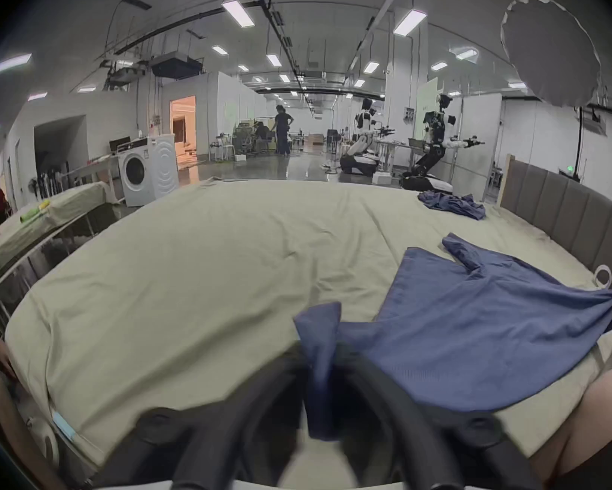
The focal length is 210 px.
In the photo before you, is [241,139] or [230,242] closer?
[230,242]

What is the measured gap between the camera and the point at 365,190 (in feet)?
3.081

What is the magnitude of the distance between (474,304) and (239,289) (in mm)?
386

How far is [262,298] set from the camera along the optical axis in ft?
0.979

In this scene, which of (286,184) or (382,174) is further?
(382,174)

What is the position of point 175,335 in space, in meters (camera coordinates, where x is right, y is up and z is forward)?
(-0.167, -0.113, 0.222)

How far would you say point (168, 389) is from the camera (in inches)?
6.23

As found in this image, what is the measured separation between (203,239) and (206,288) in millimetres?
190

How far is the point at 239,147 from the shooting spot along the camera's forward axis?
616.5 cm

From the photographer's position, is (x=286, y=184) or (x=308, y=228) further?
(x=286, y=184)

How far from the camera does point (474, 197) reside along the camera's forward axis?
2.427m

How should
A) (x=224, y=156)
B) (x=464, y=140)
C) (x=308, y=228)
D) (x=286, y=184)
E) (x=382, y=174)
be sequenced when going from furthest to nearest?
(x=224, y=156)
(x=382, y=174)
(x=464, y=140)
(x=286, y=184)
(x=308, y=228)

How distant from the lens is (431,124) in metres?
2.175

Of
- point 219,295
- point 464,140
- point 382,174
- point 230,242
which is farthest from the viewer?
point 382,174

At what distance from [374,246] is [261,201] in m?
0.432

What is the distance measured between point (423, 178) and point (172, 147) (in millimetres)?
3288

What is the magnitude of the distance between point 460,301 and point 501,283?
16.9 centimetres

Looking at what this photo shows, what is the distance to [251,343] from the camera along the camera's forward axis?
0.749 feet

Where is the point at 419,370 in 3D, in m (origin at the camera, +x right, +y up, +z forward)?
(0.123, -0.139, 0.185)

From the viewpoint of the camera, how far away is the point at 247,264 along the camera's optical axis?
37.5 cm

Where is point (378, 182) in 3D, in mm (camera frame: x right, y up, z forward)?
(1206, 1055, 3332)

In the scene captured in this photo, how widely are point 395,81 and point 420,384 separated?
273.72 inches

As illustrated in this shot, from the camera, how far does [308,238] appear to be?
47.6 cm
